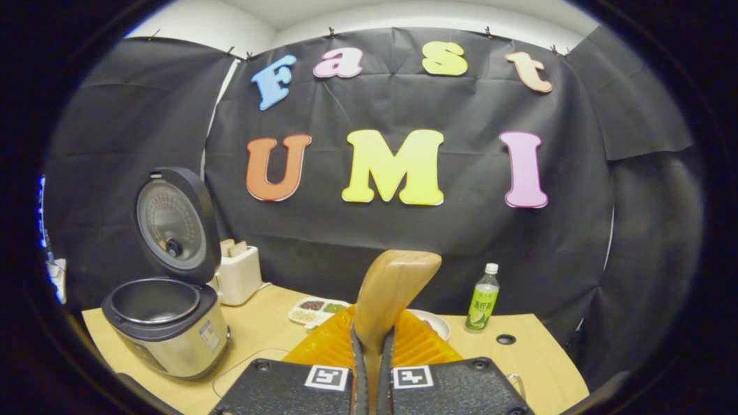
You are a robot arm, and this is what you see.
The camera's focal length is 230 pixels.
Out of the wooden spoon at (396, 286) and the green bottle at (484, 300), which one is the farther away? The green bottle.
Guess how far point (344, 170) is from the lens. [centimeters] Somewhere near 78.5 centimeters.
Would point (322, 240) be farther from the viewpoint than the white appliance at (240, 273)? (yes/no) yes
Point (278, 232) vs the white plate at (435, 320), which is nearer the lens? The white plate at (435, 320), it seems.
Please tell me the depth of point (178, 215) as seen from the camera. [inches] 11.4 inches or so.
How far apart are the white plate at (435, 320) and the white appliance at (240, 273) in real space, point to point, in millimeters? It's about 552 millimeters.
